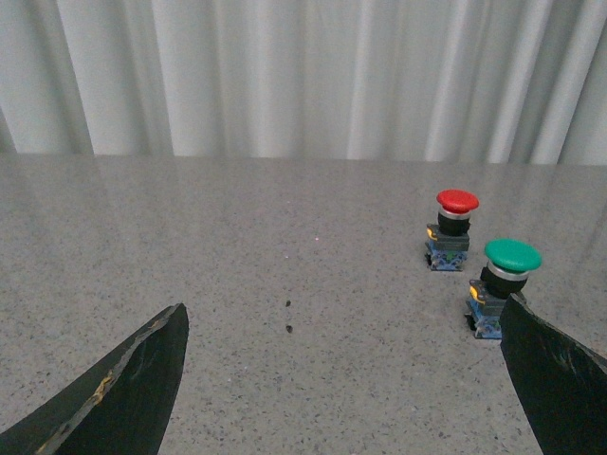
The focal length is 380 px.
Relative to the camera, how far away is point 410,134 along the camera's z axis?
26.50 inches

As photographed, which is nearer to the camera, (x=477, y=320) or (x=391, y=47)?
(x=477, y=320)

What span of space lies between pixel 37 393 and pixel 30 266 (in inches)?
7.21

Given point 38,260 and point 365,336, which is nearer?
point 365,336

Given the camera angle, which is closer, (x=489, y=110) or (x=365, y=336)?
(x=365, y=336)

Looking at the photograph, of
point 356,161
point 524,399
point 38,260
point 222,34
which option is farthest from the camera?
point 356,161

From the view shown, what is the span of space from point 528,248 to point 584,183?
1.445ft

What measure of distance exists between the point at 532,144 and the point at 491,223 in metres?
0.31

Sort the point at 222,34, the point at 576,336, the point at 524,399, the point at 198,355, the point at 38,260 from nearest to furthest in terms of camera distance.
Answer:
1. the point at 524,399
2. the point at 198,355
3. the point at 576,336
4. the point at 38,260
5. the point at 222,34

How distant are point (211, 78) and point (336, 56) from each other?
0.21 m

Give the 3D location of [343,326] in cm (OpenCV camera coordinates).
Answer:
(3.4, 7.7, 31.2)

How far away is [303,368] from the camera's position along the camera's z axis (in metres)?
0.27

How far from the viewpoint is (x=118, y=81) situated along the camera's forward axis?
0.65m

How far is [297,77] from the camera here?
636 millimetres

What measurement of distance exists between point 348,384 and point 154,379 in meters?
0.21

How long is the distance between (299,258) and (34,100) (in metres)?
0.60

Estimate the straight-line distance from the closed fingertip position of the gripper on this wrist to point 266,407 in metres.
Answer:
0.17

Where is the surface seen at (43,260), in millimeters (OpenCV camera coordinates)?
(-275, 29, 397)

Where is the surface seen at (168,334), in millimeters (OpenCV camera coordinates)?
(-31, 23, 85)

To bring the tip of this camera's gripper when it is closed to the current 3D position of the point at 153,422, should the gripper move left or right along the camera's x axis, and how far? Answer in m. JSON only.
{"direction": "left", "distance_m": 0.042}

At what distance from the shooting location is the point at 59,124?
696 mm

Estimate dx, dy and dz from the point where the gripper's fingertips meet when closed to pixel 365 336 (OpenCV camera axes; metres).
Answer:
(0.041, 0.061, 0.200)

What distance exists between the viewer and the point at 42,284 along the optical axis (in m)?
0.36

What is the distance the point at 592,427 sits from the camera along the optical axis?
0.234 feet

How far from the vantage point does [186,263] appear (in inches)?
15.52

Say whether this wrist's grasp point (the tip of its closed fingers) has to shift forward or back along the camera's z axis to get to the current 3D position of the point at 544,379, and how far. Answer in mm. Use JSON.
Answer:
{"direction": "back", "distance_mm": 19}

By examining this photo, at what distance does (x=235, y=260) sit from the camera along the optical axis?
1.312 feet
